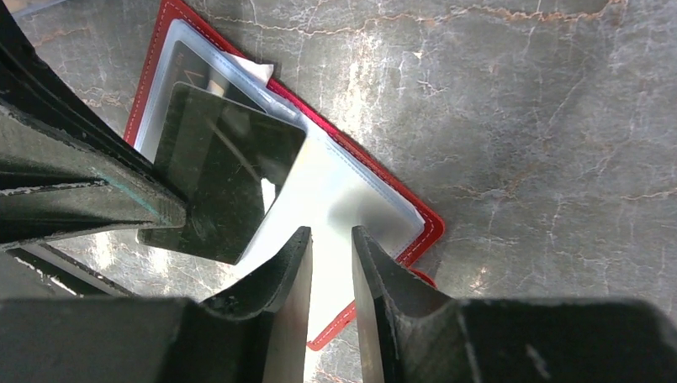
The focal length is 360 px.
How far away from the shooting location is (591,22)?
0.347 ft

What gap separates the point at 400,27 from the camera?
0.418 feet

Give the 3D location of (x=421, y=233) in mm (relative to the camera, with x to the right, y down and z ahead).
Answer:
(34, 17, 149)

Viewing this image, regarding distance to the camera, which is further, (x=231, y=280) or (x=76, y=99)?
(x=231, y=280)

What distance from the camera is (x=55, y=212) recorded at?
0.460ft

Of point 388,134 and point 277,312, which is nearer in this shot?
point 277,312

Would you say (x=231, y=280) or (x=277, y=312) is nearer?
(x=277, y=312)

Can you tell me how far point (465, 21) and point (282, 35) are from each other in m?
0.070

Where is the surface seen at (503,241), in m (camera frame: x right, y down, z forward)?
(0.062, 0.019, 0.137)

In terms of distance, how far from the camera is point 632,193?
0.378ft

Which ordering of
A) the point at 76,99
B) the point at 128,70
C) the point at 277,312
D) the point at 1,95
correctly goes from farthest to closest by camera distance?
the point at 128,70 > the point at 76,99 > the point at 1,95 > the point at 277,312

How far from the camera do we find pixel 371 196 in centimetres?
15.4

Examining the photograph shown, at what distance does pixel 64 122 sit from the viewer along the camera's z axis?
0.413 feet

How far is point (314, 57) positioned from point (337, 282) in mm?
103

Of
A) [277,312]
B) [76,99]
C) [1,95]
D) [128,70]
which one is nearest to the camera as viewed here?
[277,312]

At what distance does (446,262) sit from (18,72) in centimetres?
16.9

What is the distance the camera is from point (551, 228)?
128mm

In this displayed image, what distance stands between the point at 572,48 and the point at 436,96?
0.138 feet

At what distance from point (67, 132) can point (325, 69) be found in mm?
96

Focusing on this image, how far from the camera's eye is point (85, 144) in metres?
0.129

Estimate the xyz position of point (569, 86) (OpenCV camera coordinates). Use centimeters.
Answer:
(7.2, -3.3, 11.3)

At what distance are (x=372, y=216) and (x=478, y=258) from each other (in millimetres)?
45

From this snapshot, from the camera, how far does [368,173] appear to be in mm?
151
